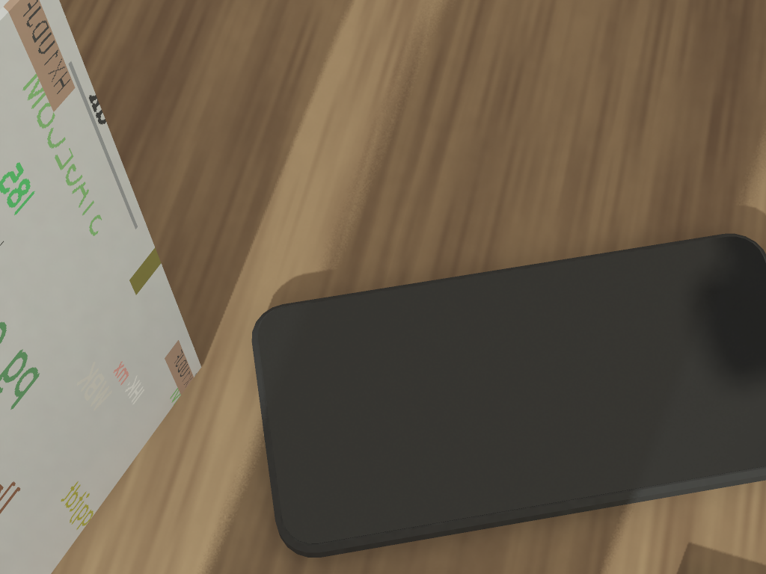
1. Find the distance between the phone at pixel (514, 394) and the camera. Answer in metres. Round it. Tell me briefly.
Estimated at 0.32 meters.
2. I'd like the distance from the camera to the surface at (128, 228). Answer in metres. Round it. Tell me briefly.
0.26 meters.
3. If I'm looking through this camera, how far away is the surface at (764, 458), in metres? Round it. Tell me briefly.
The camera is 0.31 meters from the surface at (764, 458).
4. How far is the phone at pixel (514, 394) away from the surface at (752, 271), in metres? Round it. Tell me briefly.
My estimate is 0.08 meters.
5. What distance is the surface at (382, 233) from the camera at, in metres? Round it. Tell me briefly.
That's 0.36 meters.
